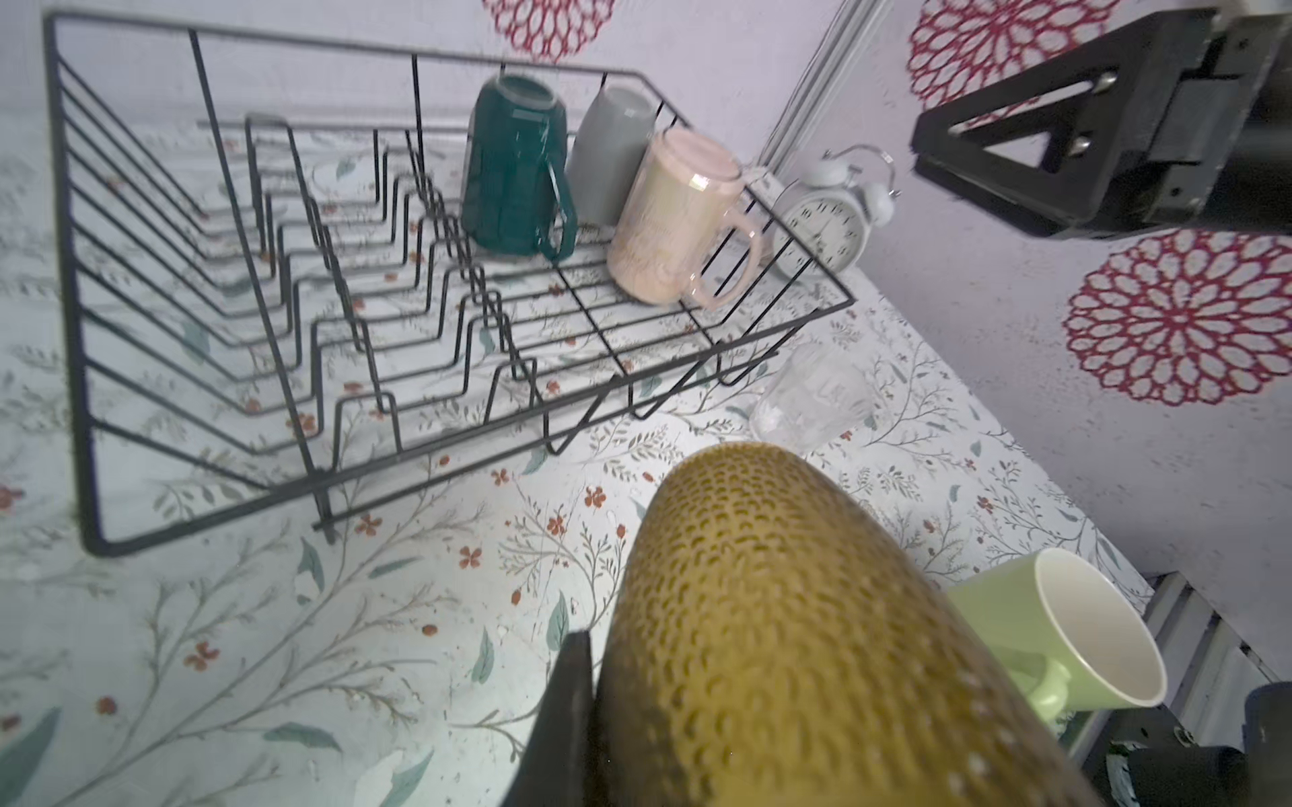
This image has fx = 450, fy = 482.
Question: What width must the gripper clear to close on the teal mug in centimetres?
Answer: approximately 7.8 centimeters

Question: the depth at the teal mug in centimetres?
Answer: approximately 35.0 centimeters

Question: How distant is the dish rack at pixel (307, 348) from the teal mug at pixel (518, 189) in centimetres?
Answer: approximately 18.4 centimeters

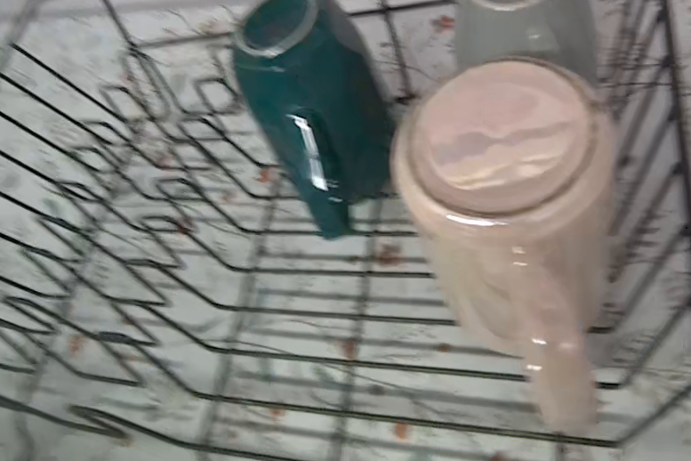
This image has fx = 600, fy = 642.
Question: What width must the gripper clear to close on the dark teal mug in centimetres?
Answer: approximately 7.0 centimeters

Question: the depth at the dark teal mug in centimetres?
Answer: approximately 31.2 centimeters

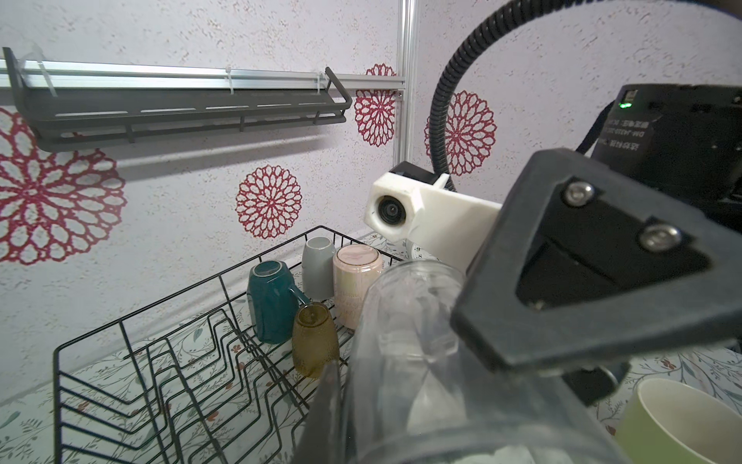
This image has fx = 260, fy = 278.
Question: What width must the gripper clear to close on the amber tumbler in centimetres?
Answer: approximately 6.4 centimeters

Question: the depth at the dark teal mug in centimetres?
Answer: approximately 39.5 centimeters

